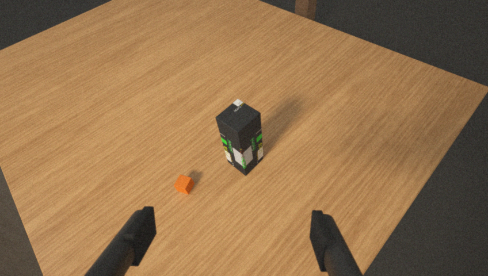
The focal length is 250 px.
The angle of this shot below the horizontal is 53 deg.
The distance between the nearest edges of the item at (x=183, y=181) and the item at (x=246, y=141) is 7.1 cm.
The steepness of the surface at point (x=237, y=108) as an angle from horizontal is 0 deg.
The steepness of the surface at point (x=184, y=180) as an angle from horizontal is 0 deg.
